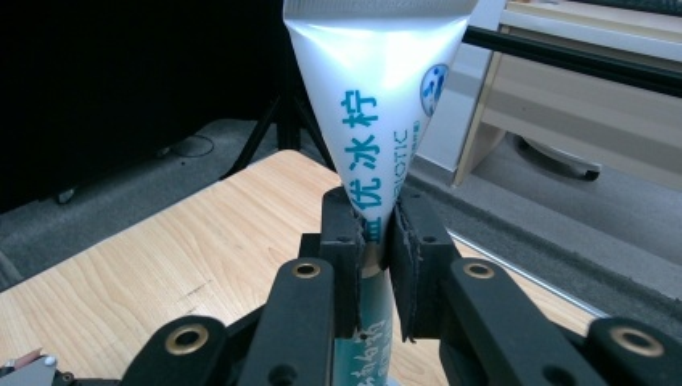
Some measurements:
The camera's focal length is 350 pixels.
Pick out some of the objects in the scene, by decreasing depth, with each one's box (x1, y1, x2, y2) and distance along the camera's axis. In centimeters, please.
- black tripod: [220, 32, 335, 180], 146.7 cm
- light wooden desk: [0, 151, 590, 384], 43.6 cm

